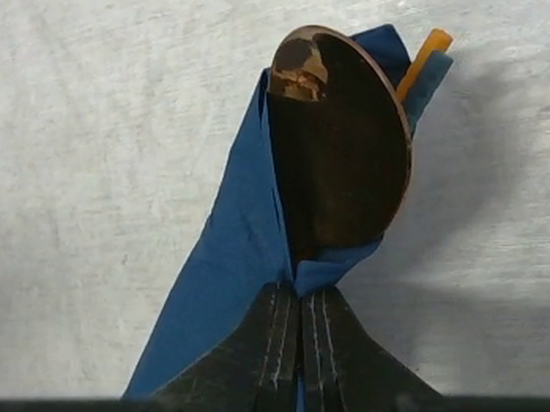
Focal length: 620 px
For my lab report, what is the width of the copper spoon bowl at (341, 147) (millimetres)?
30 mm
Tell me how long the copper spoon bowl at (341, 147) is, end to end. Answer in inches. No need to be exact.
2 in
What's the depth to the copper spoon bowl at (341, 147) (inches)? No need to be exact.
5 in
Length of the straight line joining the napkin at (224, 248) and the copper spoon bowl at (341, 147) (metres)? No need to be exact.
0.04 m
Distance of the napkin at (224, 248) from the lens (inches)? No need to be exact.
6 in
